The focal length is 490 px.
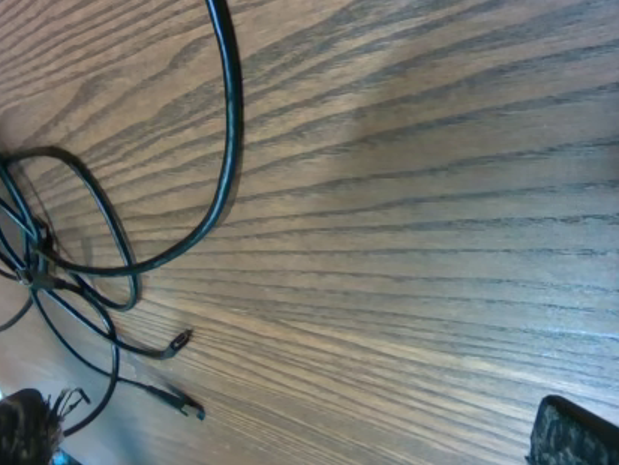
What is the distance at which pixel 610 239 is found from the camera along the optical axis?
0.383 feet

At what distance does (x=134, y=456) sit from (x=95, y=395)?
9.0cm

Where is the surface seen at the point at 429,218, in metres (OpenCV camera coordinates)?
(0.035, -0.004, 0.144)

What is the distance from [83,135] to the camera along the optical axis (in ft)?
0.774

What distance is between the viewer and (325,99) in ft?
0.471

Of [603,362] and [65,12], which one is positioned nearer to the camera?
[603,362]

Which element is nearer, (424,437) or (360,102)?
(360,102)

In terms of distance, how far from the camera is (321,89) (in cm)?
14.3

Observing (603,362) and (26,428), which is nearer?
(26,428)

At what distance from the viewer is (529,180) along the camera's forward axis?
4.76 inches

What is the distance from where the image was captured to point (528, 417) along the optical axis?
0.527 feet

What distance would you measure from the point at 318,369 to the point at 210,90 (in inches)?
5.06

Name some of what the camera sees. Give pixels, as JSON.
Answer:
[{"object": "cables", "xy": [50, 258]}]

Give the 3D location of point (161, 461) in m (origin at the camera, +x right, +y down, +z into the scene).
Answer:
(-0.145, 0.223, 0.465)

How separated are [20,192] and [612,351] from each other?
0.341 metres

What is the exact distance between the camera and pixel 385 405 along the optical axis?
0.669 ft

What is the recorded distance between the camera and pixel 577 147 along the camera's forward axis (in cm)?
11.1

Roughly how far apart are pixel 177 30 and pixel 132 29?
2.4cm
